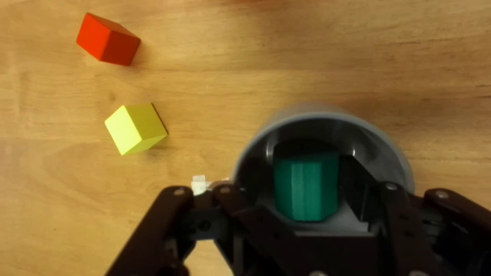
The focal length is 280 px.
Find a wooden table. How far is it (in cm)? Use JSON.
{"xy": [215, 84], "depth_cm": 22.6}
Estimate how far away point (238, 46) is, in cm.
21.6
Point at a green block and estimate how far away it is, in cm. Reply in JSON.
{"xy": [306, 187], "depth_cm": 15.3}
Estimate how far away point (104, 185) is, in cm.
28.7
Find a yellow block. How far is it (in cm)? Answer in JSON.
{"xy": [136, 128], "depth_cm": 22.7}
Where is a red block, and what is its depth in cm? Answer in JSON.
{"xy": [109, 40], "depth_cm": 22.6}
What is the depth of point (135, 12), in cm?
25.1
